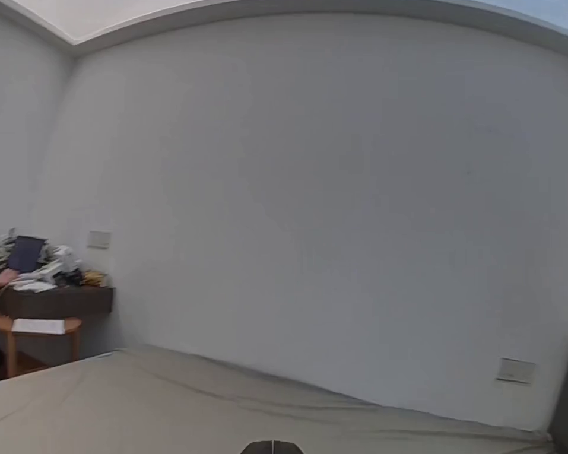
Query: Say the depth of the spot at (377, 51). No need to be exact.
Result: 151 cm.
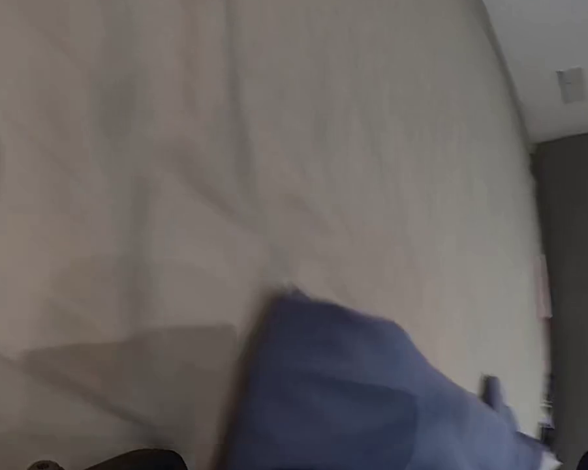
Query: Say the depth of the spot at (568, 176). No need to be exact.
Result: 118 cm.
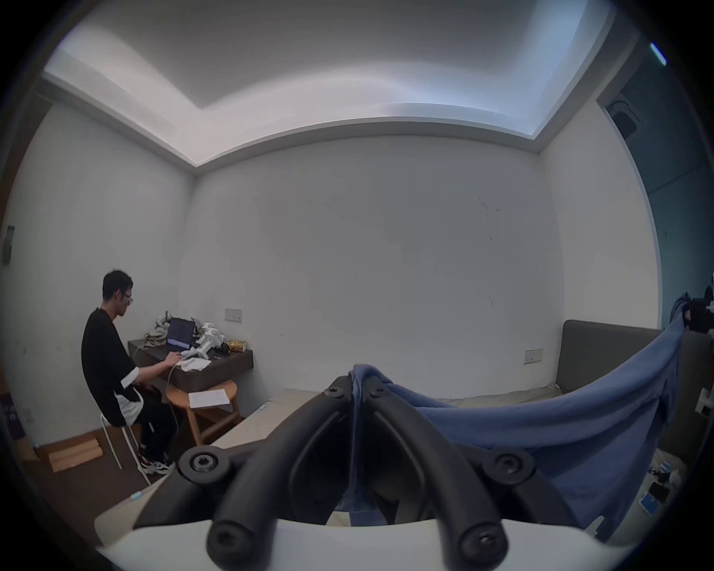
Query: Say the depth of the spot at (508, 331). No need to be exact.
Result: 113 cm.
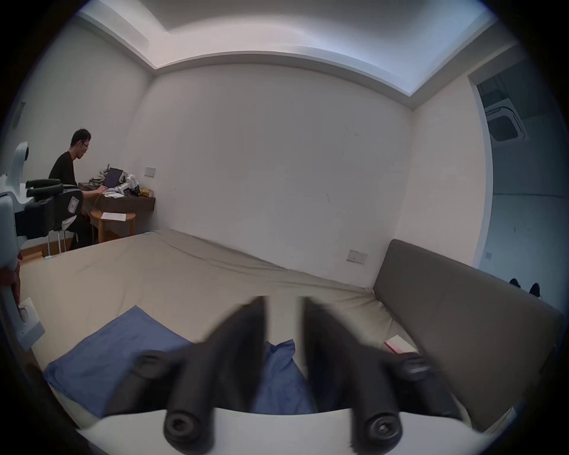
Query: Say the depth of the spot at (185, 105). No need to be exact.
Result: 125 cm.
